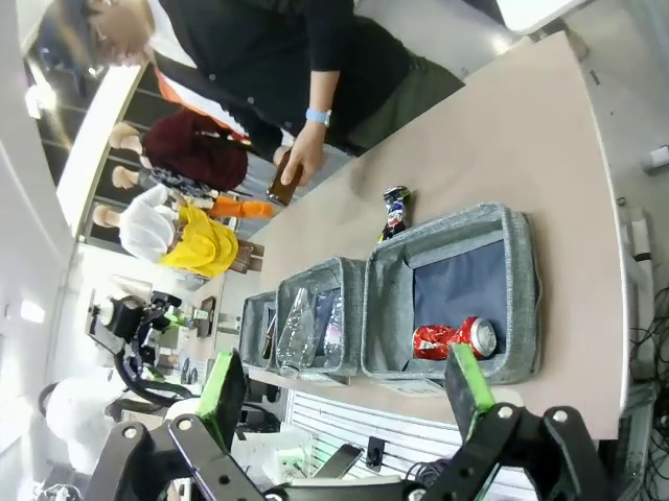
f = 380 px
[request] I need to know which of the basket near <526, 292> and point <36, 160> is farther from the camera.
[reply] point <36, 160>
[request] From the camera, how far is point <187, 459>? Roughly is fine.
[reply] approximately 8 cm
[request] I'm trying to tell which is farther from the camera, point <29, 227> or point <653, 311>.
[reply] point <29, 227>
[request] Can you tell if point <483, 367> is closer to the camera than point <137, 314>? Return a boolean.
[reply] true
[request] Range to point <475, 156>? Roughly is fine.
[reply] approximately 60 cm
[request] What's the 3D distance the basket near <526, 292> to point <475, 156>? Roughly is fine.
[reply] approximately 28 cm
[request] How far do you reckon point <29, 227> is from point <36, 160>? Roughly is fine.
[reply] approximately 73 cm
